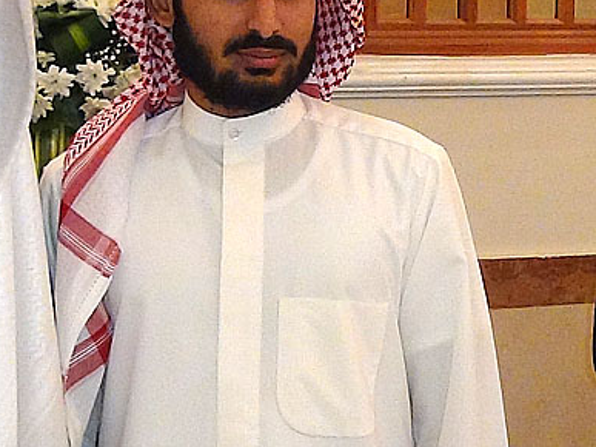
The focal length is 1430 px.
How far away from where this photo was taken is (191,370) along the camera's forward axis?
7.01 ft

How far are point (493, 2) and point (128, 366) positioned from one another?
95.1 inches

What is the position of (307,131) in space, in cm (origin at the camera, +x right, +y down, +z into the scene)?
(1, -15, 228)

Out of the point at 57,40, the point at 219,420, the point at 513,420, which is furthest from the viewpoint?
the point at 513,420

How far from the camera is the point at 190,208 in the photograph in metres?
2.22

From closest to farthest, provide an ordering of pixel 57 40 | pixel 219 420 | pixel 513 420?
pixel 219 420
pixel 57 40
pixel 513 420

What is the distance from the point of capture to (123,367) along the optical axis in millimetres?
2171

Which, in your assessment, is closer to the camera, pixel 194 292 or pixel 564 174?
pixel 194 292

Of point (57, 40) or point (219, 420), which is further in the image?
point (57, 40)

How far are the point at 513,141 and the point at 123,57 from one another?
189 cm

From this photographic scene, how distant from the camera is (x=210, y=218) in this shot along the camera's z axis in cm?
221

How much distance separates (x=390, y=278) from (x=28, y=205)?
550mm

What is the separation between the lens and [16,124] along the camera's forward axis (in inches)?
84.3

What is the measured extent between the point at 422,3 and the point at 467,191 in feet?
1.82

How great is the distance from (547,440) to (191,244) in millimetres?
2386

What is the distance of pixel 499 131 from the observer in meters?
4.18

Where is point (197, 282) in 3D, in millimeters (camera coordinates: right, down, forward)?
(-151, 89, 2158)

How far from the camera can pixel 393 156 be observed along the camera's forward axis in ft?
7.29

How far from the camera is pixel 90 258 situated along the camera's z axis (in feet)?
7.08

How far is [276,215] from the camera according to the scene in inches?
86.5

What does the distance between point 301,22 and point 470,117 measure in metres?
2.02

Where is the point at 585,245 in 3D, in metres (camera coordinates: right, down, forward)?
(0.85, 0.06, 4.32)

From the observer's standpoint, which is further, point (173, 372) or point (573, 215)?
point (573, 215)
